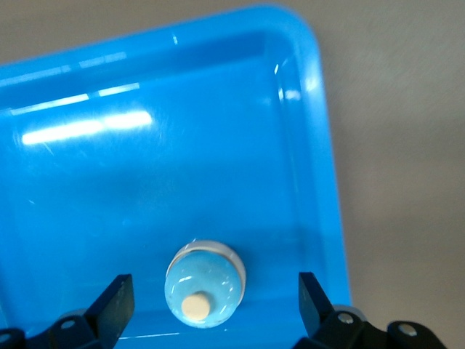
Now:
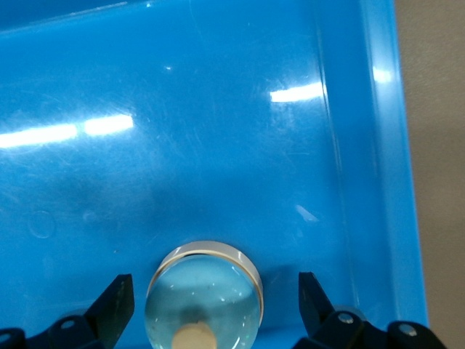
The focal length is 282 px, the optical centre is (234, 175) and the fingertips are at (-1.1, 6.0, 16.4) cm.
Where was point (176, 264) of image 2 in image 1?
[185, 256]
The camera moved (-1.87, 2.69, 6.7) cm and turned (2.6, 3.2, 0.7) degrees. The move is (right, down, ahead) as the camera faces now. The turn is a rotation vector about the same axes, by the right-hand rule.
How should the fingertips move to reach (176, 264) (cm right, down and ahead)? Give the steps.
In image 1: (185, 256)
Lens distortion: small
Without the rotation = (185, 256) rotated by (-2.6, -3.2, -0.7) degrees = (169, 272)
Shift in y = 272 - 264 = 8 px, too small to triangulate
Estimated depth ≈ 14.6 cm
Right of the camera = (x - centre x) · depth / focal length = (176 - 234) · 14.6 / 282 = -3.0 cm
Down from the camera = (y - centre y) · depth / focal length = (264 - 175) · 14.6 / 282 = 4.6 cm
Offset = (right, down, depth) - fingertips = (-3.0, 4.6, 14.6) - (-1.1, 6.0, 16.4) = (-1.9, -1.4, -1.8) cm
Is that point where the fingertips would close? maybe
